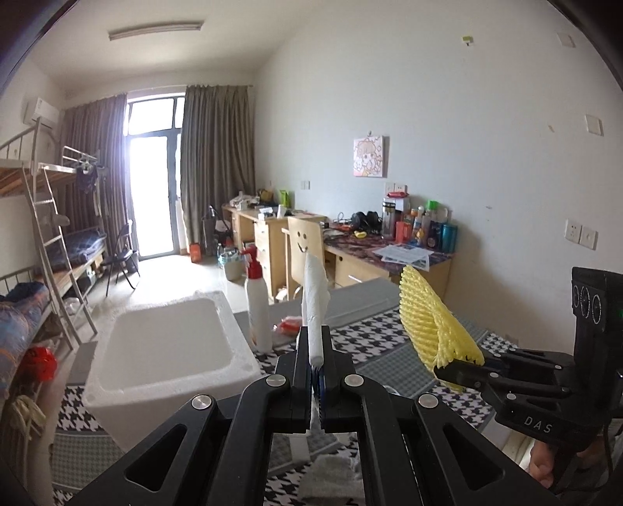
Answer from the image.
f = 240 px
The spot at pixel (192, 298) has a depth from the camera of 0.3 meters.
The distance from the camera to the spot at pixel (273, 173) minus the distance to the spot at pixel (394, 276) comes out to 2.1 meters.
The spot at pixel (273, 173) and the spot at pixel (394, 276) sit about 2.6 meters from each other.
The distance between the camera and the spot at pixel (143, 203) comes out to 2.9 meters.
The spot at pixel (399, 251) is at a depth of 1.1 meters.
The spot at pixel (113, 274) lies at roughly 2.4 meters from the camera.
